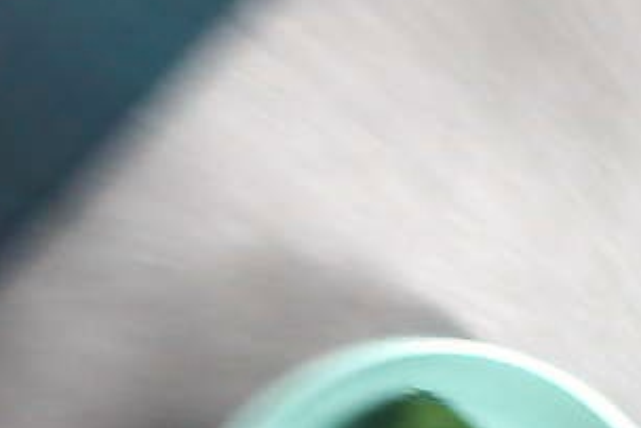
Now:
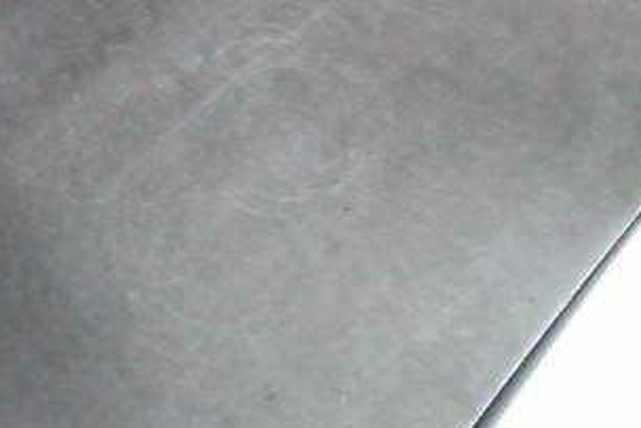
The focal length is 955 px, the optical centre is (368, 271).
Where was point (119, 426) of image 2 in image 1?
out of view
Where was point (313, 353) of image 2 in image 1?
out of view
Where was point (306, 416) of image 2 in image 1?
out of view
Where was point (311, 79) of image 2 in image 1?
out of view
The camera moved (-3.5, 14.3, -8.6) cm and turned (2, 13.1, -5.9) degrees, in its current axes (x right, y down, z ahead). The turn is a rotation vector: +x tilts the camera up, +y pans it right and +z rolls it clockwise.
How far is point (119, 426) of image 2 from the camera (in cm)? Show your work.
Match in image 1: out of view, so can't triangulate
Estimated depth ~ 28.7 cm
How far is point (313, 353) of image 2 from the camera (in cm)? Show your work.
Match in image 1: out of view, so can't triangulate
Estimated depth ~ 31.9 cm
